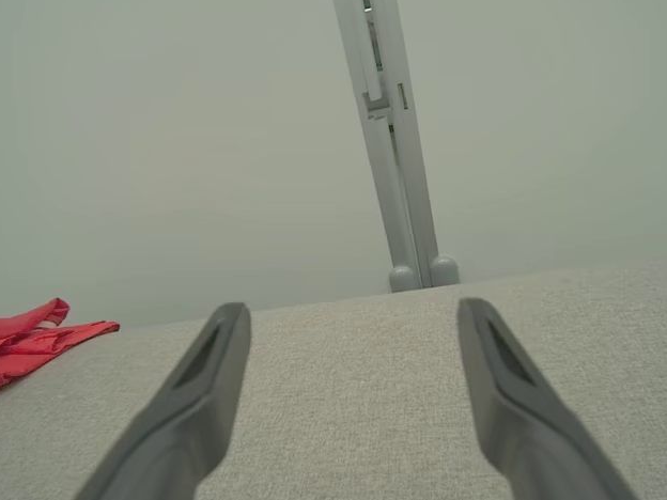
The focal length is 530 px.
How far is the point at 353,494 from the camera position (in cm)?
26.3

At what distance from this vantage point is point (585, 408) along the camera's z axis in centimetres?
27.8

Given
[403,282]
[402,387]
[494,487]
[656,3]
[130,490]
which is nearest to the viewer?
[130,490]

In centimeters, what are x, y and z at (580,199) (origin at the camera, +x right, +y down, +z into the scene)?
(31.7, -6.4, 67.3)

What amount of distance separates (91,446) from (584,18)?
2.136ft

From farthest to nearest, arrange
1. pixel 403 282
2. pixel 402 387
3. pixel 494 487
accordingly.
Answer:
pixel 403 282
pixel 402 387
pixel 494 487

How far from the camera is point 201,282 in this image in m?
0.788

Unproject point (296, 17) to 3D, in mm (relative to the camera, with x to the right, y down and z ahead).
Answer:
(-44, -278, 642)

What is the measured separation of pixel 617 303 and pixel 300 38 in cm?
47.5

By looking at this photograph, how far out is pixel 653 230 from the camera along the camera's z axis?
26.54 inches

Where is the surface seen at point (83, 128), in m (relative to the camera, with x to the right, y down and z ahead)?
(-0.341, -0.165, 0.725)

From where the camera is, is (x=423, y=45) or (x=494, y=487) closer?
(x=494, y=487)

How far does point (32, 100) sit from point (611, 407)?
0.769 metres

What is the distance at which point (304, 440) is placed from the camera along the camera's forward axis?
1.002 feet

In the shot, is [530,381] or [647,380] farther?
[647,380]

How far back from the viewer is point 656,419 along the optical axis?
0.859 ft

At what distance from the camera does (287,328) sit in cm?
44.1

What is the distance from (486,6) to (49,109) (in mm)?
580

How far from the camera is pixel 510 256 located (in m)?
0.713

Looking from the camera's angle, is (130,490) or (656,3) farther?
(656,3)

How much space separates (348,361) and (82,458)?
189 millimetres

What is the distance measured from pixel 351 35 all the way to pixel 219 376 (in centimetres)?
62.1

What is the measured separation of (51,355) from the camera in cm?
50.2
